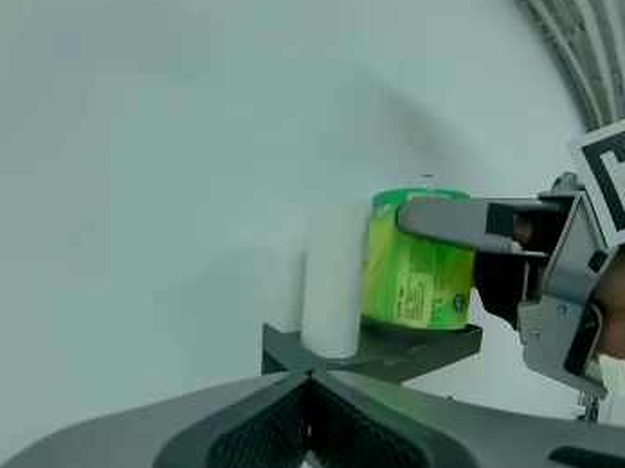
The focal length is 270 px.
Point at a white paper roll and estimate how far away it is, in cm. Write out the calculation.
Position in the image: (337, 236)
Edge pixels: (307, 276), (360, 281)
Size in pixels = √((360 - 307)² + (281 - 276)²) = 53 px
True size ≈ 3.4 cm
Depth = focal length × true size / size in pixels = 270 × 3.4 / 53 = 17.3 cm
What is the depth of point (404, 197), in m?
0.195
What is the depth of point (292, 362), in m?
0.166
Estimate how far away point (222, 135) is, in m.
0.195
